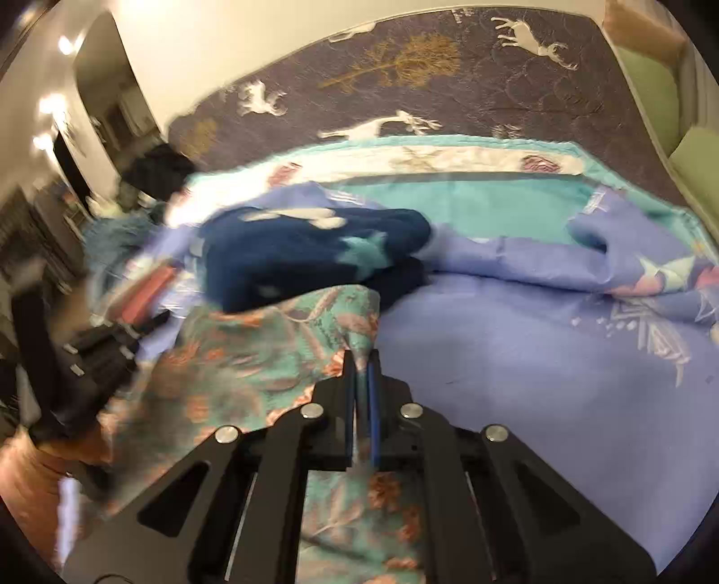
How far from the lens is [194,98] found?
947mm

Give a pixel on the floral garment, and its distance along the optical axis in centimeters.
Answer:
[252, 360], 13.2 centimeters

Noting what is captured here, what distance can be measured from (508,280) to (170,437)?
265 millimetres

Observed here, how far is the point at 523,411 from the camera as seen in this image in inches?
4.91

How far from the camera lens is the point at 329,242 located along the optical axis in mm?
211

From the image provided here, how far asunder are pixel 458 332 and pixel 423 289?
6.6cm

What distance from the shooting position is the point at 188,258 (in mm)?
532

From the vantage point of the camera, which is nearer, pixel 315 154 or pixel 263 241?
pixel 263 241

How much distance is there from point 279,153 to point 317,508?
824mm

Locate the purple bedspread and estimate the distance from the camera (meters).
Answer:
[517, 382], 0.138 meters

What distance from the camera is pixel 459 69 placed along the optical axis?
0.55 meters

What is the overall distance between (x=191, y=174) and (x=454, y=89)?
0.98 m

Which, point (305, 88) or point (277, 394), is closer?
point (277, 394)

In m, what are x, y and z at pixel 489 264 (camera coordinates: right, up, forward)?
(0.112, 0.017, 0.220)

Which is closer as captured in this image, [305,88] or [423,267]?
[423,267]

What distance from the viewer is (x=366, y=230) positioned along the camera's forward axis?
22.8cm

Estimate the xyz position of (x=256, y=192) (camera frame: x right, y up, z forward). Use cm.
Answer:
(-24.6, 21.9, 59.6)

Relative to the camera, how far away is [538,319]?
160mm

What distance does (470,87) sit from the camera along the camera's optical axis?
541 mm
